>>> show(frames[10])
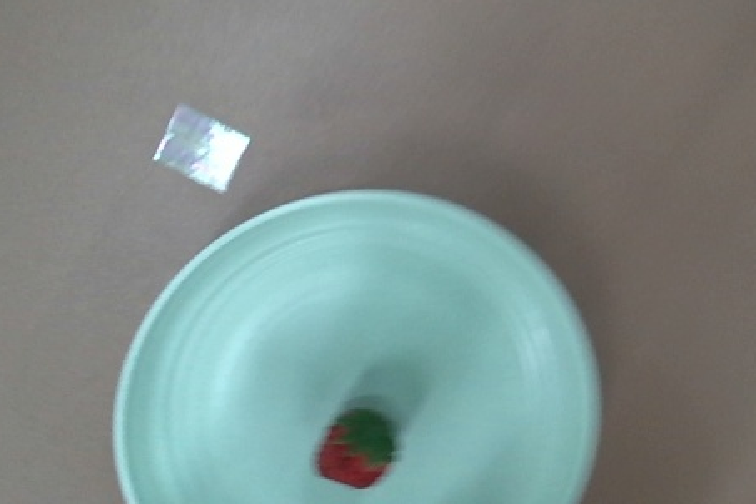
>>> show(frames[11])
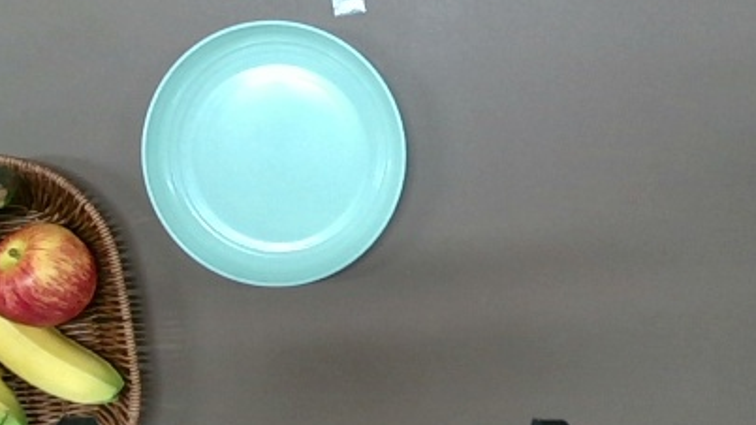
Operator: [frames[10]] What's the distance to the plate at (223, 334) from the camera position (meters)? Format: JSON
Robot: {"answer_m": 0.266}
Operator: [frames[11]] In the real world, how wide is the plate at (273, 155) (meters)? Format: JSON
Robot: {"answer_m": 0.199}
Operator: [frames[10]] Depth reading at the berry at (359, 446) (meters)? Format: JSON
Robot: {"answer_m": 0.262}
